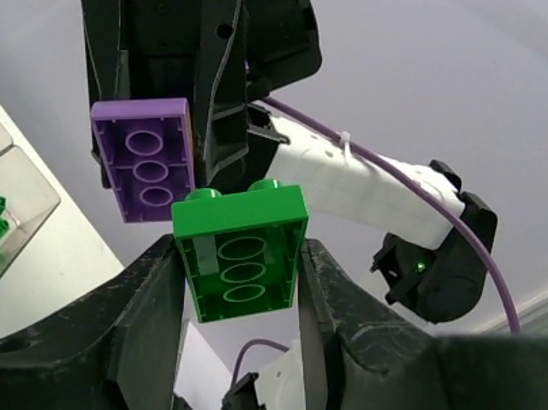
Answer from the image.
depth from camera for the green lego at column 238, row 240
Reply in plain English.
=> Roughly 137 millimeters.
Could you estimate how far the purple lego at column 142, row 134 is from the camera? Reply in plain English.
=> Depth: 192 millimeters.
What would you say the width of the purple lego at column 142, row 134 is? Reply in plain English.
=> 32 millimeters
